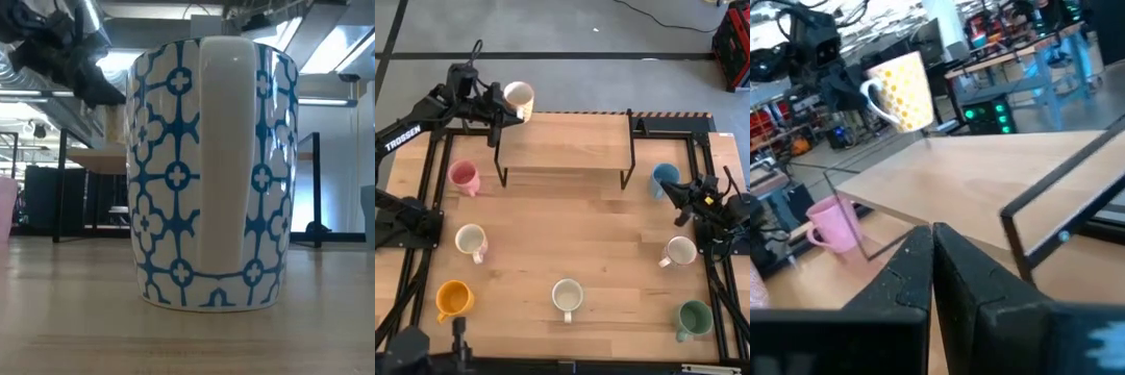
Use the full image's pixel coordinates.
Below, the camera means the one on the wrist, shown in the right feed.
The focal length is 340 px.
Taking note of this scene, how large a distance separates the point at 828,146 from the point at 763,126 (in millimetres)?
1064

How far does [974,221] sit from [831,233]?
433 millimetres

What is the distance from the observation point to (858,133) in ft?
17.630

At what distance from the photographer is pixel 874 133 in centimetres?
549.7

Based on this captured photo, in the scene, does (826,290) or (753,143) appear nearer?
(826,290)

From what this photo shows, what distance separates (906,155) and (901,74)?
128mm

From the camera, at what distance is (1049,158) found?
1.101 feet

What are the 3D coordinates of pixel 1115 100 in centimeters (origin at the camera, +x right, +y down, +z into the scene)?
(172.0, -85.0, 353.6)

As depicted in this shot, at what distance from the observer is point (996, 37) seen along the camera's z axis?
140.42 inches

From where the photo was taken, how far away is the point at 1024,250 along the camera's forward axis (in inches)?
8.71

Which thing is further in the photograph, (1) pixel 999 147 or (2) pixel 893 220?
(2) pixel 893 220

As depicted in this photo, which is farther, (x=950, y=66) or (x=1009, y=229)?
(x=950, y=66)

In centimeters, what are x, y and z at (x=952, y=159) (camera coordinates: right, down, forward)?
(1.8, -3.5, 44.4)

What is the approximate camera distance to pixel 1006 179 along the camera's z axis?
12.79 inches

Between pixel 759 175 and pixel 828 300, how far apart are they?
5.979 feet

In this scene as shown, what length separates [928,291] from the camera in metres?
0.066

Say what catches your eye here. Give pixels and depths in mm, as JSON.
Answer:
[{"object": "mug", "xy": [902, 90], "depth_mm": 502}]

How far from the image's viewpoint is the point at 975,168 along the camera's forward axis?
384 millimetres
